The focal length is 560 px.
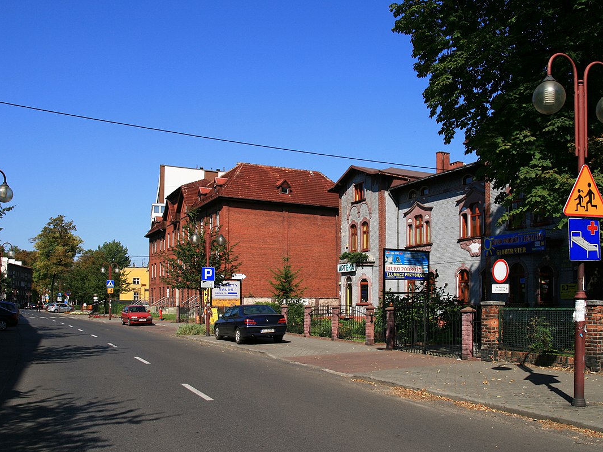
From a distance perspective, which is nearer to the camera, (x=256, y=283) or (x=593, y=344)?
(x=593, y=344)

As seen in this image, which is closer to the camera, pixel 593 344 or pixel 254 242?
pixel 593 344

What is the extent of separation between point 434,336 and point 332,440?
11.1 meters

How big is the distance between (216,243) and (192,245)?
1283 mm

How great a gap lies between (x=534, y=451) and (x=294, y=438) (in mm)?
2838

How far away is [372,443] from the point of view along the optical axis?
6.77 metres

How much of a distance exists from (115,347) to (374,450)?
16.2m

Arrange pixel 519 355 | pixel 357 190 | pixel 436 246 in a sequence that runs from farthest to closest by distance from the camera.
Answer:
pixel 357 190 > pixel 436 246 > pixel 519 355

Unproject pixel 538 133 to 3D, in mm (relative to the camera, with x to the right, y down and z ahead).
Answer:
(6654, -2612, 15700)

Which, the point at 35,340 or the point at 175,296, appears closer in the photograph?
the point at 35,340

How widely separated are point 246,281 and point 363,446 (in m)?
38.9

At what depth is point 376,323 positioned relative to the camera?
68.2 feet

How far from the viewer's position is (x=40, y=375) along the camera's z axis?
13107mm

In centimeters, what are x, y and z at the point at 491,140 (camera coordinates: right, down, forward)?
(542, -243, 1596)

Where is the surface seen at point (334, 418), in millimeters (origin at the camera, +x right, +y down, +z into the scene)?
(482, 2828, 8252)

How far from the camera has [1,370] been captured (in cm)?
1395

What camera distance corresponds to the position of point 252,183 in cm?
4712

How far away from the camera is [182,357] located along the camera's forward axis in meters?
17.0

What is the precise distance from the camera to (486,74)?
17.5 metres

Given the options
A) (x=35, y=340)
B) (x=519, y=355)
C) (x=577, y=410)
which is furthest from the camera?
(x=35, y=340)

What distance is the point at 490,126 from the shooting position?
54.6 feet

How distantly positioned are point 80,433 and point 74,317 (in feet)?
203

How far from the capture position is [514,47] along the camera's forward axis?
17.1 meters
